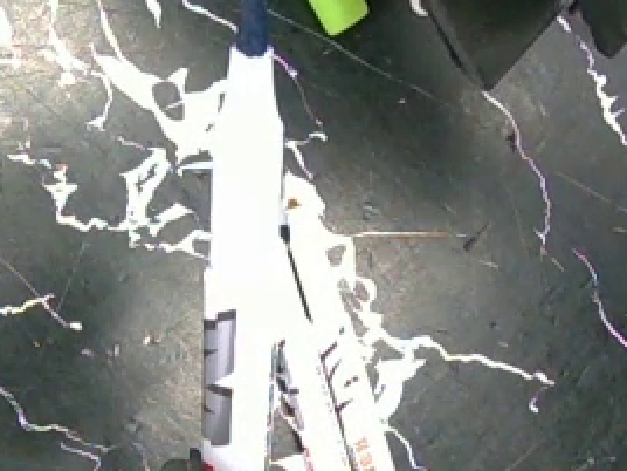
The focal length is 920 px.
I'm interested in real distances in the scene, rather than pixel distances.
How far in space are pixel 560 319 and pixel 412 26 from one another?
0.288 feet

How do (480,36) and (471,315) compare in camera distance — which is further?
(471,315)

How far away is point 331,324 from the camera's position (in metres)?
0.231

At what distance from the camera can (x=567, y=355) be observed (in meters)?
0.259

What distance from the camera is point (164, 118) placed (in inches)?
8.69

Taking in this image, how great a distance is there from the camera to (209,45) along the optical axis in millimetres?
222

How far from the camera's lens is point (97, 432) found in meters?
0.222

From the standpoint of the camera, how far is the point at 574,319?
258 mm

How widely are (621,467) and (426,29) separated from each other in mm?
136

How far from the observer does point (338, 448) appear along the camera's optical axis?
233mm

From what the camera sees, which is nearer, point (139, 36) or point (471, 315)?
point (139, 36)

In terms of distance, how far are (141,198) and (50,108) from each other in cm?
2.9

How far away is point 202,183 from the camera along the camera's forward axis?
22.5 centimetres

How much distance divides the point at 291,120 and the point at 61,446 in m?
0.098

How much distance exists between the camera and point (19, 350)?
215mm

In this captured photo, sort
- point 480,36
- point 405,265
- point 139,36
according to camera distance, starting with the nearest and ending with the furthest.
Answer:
point 480,36 → point 139,36 → point 405,265

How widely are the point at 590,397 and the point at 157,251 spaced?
0.425 ft

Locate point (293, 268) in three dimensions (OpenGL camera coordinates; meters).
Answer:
(-0.005, -0.008, -0.229)

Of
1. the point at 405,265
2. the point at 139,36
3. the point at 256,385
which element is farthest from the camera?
the point at 405,265

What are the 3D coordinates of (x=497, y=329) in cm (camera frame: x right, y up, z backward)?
(4.9, -2.6, -25.1)

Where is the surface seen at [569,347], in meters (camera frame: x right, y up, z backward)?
(0.071, -0.032, -0.258)

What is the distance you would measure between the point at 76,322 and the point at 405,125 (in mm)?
95

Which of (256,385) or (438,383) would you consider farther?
(438,383)
